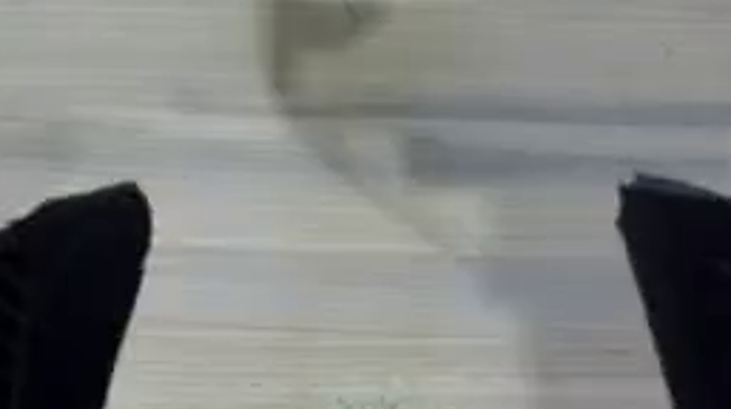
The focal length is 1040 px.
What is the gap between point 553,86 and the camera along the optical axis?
406mm

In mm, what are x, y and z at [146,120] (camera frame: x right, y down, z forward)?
(-87, -34, 412)

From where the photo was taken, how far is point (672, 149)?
0.41 meters

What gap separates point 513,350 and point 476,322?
0.02 meters

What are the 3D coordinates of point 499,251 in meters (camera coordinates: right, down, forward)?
(0.055, 0.019, 0.429)

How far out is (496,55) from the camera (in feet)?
1.32

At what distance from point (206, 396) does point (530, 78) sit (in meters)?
0.19

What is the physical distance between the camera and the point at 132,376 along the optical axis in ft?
1.47

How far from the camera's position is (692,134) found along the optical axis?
412mm

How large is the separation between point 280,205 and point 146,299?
70mm

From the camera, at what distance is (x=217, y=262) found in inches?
17.00

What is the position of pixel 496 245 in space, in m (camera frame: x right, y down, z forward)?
(0.054, 0.017, 0.428)

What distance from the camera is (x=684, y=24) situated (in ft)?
1.30

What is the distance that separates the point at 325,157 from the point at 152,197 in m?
0.07

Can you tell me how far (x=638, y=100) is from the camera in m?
0.41

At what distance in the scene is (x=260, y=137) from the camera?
0.41 metres

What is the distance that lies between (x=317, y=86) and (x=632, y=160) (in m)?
0.13

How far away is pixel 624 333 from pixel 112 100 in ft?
0.76
